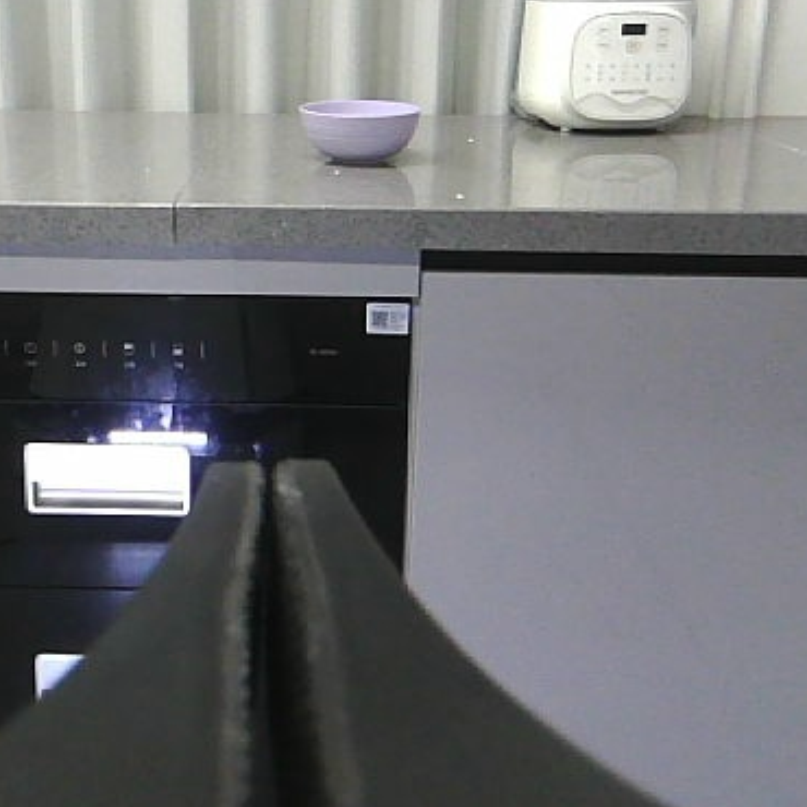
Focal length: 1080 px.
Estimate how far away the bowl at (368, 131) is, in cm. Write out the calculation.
True size ≈ 11.4 cm
Opposite edges: (306, 131), (413, 131)
Size in pixels = 413 − 306 = 107 px
Distance from the camera = focal length × true size ÷ size in pixels = 1080 × 11.4 ÷ 107 = 115.1 cm
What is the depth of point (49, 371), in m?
1.054
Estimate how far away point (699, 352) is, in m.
1.012
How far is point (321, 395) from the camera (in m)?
1.049
